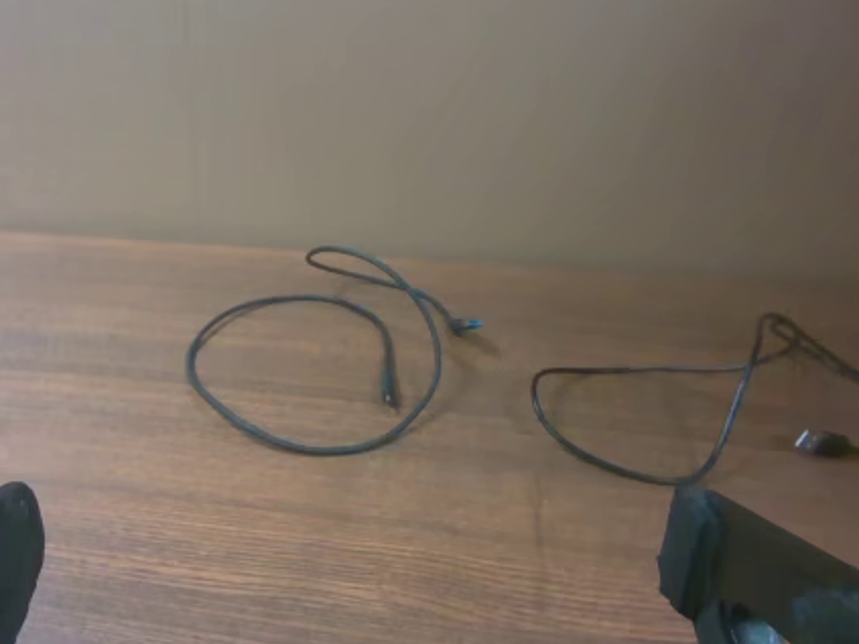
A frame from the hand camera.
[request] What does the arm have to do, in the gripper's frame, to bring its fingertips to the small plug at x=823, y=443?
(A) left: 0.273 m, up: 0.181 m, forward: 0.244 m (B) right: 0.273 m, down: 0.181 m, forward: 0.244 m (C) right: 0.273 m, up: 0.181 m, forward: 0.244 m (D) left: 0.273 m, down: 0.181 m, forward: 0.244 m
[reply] (B)
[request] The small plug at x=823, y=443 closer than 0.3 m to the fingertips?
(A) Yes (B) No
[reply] (B)
